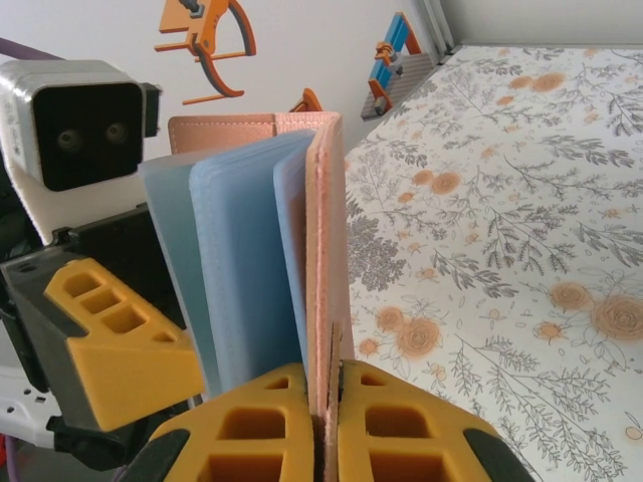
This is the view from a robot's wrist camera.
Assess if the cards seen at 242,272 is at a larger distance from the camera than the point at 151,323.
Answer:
No.
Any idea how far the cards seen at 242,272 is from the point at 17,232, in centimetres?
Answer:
19.0 centimetres.
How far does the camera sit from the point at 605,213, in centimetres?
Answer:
37.9 centimetres.
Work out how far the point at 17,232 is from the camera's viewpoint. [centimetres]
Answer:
20.6 centimetres.
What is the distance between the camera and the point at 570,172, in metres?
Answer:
0.430 metres.
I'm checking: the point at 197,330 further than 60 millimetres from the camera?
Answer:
Yes.
